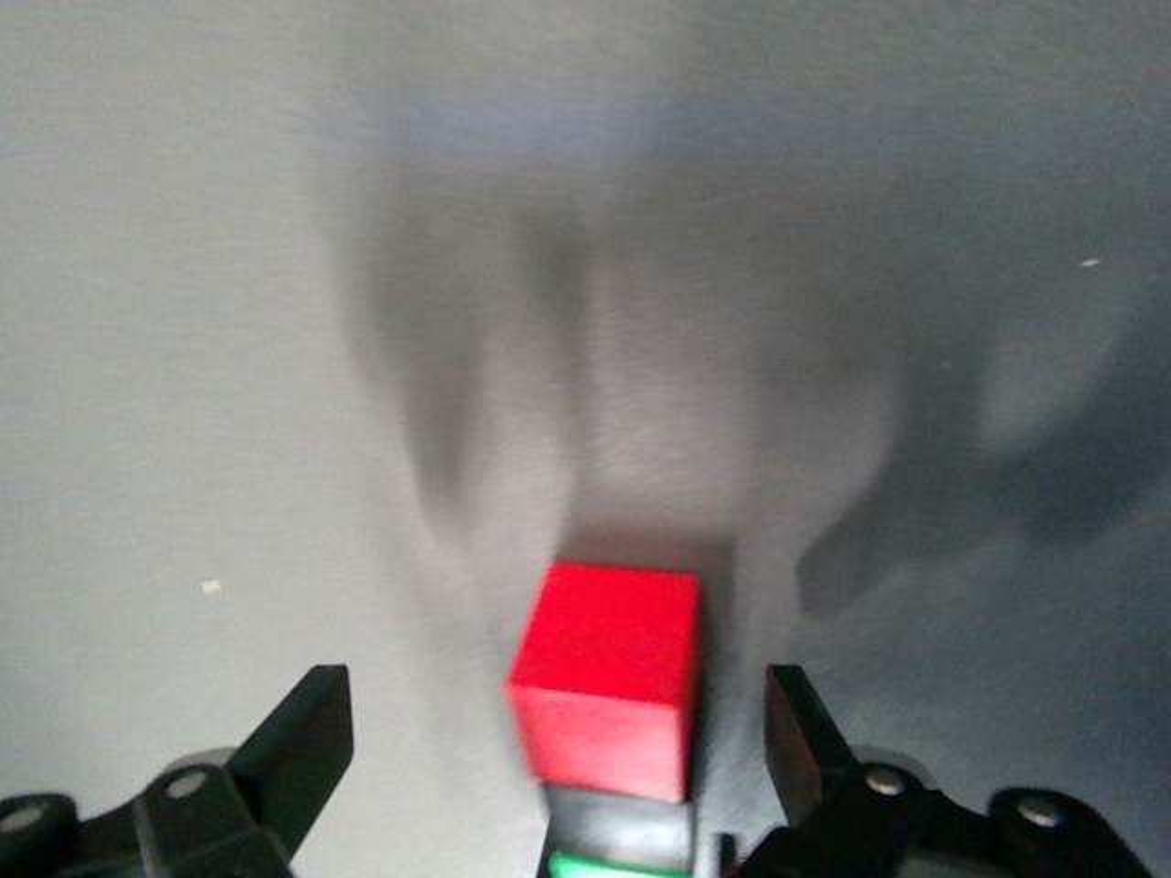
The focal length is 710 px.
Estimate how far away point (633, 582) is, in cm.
15.5
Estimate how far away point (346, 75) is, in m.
0.112
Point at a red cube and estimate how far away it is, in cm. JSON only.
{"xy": [604, 675], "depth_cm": 13.6}
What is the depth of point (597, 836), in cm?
16.0
